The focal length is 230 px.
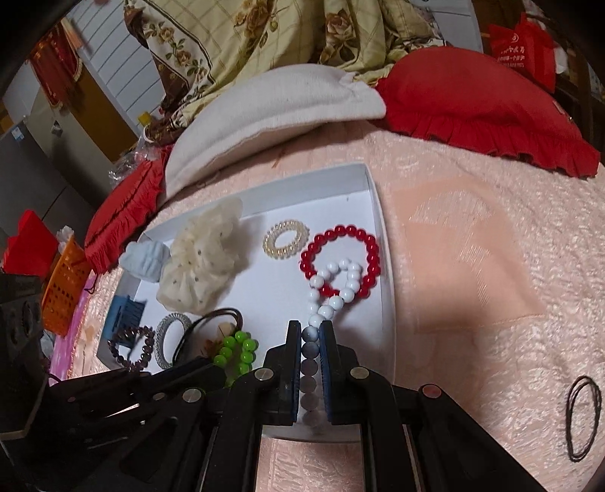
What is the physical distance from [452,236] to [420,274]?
43mm

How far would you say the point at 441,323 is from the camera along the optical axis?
0.412 feet

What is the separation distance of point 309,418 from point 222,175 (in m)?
0.373

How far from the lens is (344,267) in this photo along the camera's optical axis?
6.80 inches

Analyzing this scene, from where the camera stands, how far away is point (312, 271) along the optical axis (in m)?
0.178

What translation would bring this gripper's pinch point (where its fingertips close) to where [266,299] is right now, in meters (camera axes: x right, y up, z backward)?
(-0.031, 0.012, -0.056)

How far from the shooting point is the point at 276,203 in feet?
0.782

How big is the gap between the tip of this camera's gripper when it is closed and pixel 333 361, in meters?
0.043

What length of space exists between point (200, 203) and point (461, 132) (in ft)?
1.246

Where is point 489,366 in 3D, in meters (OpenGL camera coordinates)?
(0.111, -0.059, -0.098)

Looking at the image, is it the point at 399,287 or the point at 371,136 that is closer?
the point at 399,287

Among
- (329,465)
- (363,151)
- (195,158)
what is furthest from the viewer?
(195,158)

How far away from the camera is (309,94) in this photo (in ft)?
0.762

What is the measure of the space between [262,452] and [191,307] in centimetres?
13.4

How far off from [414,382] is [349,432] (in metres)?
0.048

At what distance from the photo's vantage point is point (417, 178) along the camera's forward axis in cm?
19.2

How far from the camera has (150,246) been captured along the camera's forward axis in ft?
0.823

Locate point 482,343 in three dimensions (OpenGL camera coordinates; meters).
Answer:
(0.110, -0.045, -0.108)

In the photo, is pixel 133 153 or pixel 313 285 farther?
pixel 133 153

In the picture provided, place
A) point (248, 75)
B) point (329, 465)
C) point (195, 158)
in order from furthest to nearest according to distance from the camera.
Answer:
1. point (248, 75)
2. point (195, 158)
3. point (329, 465)

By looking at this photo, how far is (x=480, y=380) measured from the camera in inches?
3.81

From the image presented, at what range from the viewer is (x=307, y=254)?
185 mm

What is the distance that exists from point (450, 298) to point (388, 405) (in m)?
0.102

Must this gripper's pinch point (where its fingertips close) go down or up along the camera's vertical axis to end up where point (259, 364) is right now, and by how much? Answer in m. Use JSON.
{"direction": "down", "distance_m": 0.032}

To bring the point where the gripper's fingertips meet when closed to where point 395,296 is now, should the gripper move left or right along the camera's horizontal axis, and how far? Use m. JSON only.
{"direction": "right", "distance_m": 0.060}

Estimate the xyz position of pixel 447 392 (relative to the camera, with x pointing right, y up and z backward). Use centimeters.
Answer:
(8.3, -7.1, -10.3)

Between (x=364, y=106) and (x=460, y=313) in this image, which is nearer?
(x=460, y=313)
